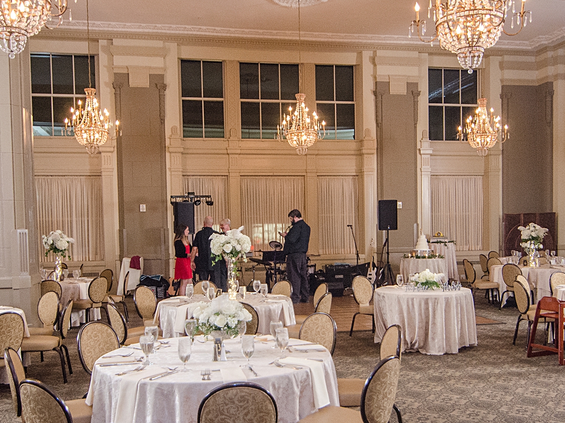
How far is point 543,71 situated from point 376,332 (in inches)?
420

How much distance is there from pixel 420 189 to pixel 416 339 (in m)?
8.16

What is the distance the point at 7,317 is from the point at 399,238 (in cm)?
1109

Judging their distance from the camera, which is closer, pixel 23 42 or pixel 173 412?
pixel 173 412

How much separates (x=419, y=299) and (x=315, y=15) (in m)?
7.91

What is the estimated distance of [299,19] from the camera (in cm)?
1393

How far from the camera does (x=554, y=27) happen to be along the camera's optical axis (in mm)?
14643

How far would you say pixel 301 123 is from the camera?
1291 cm

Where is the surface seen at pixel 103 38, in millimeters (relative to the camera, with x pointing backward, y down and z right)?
(-14247, -3884, -4015)

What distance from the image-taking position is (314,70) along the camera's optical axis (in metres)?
15.5

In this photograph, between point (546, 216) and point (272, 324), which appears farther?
point (546, 216)

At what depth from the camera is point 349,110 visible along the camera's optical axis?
620 inches

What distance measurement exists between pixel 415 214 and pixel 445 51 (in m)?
4.19

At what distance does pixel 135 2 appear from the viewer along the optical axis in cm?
1264

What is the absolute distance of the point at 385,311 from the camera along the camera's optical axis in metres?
8.10

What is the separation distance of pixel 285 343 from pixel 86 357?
1.61 m

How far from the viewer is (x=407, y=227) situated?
15410mm

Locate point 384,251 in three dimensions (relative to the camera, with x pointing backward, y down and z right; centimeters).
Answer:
(-1520, 101, 252)

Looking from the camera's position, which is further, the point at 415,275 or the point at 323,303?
the point at 415,275

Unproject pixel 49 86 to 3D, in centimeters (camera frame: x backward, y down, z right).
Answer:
(-1433, -282, -529)

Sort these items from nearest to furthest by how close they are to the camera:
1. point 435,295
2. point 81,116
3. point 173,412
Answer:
point 173,412
point 435,295
point 81,116

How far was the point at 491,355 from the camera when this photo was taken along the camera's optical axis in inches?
304

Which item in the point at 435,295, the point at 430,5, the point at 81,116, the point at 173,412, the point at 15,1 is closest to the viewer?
the point at 173,412
